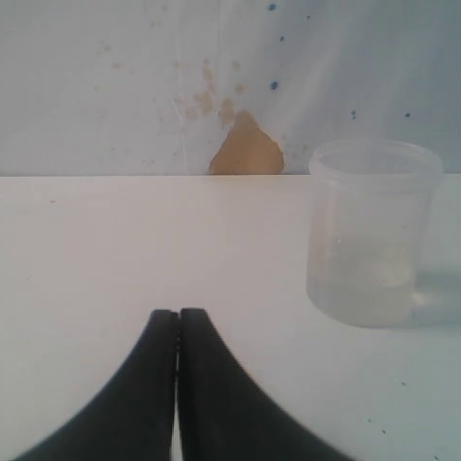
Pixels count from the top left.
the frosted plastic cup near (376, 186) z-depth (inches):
14
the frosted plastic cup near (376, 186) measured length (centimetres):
16
